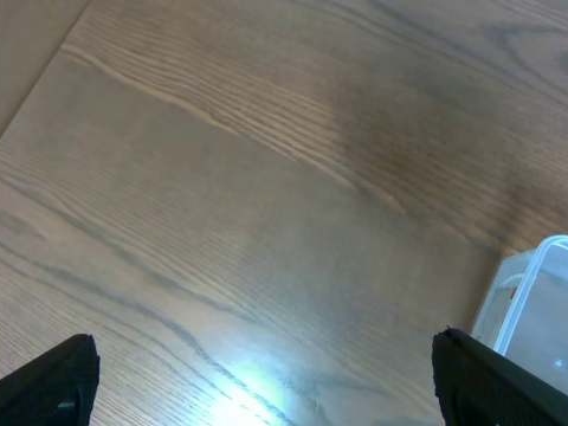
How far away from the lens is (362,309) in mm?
419

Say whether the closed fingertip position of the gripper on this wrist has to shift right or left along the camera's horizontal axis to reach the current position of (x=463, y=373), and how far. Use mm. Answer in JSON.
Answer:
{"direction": "right", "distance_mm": 41}

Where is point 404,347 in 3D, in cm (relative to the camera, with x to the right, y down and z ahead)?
(12.7, 14.2, 40.7)

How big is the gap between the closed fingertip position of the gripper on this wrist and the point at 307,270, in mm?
341

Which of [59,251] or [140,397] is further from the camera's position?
[59,251]

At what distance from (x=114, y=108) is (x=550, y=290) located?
1.826ft

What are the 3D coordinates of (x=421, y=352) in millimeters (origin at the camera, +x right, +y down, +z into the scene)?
(145, 146, 405)

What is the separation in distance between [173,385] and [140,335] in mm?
67

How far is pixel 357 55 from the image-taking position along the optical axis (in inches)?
19.02

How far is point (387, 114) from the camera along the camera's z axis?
463 millimetres

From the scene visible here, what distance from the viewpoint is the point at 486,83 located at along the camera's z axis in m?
0.459

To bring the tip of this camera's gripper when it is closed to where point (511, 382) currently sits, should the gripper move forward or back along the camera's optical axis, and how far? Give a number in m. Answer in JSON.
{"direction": "back", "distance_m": 0.028}

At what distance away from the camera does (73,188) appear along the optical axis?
0.481 meters

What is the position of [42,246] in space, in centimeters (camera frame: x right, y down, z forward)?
(-30.0, 4.2, 46.9)

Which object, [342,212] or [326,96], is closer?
[342,212]

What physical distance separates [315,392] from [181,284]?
0.189 metres

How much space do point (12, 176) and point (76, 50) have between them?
193mm

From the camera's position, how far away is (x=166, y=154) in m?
0.478

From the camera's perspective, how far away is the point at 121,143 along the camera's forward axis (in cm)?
48.7

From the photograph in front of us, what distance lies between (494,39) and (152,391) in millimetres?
577

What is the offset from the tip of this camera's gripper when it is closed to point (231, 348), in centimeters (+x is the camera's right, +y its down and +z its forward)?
(-5.6, 11.6, 32.8)

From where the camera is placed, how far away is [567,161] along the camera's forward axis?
0.432 m

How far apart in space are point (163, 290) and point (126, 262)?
5.9 cm

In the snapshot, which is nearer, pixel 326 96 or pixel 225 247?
pixel 225 247

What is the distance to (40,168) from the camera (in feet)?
1.610
